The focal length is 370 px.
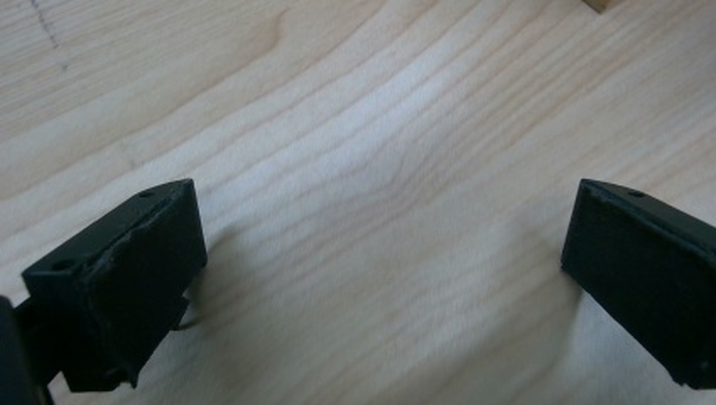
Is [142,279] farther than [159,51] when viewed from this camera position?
No

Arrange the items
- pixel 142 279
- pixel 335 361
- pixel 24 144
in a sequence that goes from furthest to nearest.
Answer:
pixel 24 144 → pixel 335 361 → pixel 142 279

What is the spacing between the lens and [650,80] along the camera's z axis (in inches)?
4.66

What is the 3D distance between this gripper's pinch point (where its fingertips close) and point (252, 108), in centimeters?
5.2

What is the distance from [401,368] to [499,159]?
6.4 cm

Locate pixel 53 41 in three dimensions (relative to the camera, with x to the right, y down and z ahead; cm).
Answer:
(-10.2, -5.4, 12.2)

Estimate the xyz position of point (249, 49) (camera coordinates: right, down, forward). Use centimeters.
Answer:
(-3.6, -5.1, 12.2)

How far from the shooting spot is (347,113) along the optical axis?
11.2cm

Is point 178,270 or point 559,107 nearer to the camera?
point 178,270

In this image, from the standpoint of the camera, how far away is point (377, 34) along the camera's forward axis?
0.125 meters

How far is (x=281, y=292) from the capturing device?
0.300 ft

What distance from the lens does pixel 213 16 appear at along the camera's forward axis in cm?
12.7

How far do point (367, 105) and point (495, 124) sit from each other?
0.040 metres

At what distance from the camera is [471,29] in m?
0.126

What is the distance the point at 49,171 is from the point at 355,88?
3.62 inches

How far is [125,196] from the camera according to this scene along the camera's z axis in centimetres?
10.1

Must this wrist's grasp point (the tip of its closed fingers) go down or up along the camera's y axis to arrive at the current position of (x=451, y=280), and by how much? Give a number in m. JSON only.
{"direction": "down", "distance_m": 0.018}

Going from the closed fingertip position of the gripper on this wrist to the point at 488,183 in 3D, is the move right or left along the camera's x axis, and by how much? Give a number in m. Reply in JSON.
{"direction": "right", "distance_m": 0.027}

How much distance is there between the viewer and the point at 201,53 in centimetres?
12.1

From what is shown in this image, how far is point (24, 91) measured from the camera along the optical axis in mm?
114

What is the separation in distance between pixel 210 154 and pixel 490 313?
88mm

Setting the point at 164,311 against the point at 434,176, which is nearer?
the point at 164,311

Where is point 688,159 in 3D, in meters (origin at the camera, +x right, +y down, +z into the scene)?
(0.097, -0.013, 0.107)

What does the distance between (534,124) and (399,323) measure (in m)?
0.073

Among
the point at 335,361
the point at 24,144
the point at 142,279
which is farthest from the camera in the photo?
the point at 24,144

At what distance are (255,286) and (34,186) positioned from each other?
70 mm

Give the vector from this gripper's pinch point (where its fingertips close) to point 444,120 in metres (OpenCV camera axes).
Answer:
(0.017, -0.027, 0.000)
